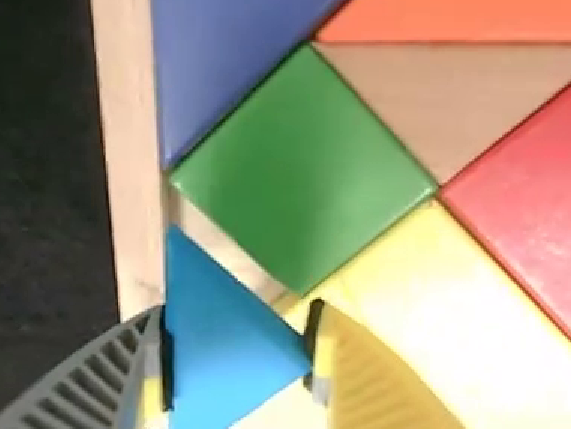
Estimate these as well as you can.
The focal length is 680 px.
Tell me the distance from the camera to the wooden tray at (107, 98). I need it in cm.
12.2 cm
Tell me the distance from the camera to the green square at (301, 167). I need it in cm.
12.6 cm
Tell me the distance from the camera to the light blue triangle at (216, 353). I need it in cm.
11.3 cm
